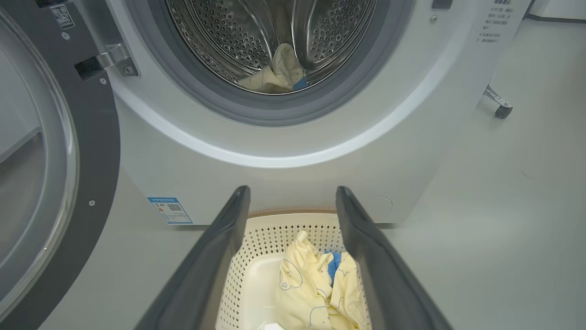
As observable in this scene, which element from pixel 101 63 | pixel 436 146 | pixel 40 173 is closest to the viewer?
pixel 40 173

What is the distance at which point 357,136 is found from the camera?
1.223ft

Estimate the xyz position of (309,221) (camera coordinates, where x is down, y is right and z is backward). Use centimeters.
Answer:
(12.4, 3.5, -45.2)

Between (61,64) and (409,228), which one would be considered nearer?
(61,64)

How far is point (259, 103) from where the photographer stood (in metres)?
0.356

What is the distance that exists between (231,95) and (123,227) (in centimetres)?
50.7

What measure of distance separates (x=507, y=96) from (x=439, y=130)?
1.090 m

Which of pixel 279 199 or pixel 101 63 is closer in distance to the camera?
pixel 101 63

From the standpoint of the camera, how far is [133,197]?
0.660 metres

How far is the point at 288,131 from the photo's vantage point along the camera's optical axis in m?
0.377

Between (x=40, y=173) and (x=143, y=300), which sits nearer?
(x=40, y=173)

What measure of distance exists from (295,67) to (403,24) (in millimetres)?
259

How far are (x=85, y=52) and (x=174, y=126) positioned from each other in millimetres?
147

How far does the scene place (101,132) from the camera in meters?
0.264

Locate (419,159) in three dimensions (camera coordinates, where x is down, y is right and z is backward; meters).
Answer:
(-0.001, 0.222, -0.390)

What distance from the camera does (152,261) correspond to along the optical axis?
51.3cm

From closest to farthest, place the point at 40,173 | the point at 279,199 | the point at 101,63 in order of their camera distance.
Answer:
the point at 40,173 → the point at 101,63 → the point at 279,199

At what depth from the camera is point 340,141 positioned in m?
0.383

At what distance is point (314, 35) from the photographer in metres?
0.594

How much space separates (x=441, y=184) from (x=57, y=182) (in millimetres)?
798

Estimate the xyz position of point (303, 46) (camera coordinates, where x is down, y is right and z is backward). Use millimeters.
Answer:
(-316, 33, -625)

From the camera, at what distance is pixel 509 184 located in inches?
25.51

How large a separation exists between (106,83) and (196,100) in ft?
0.354
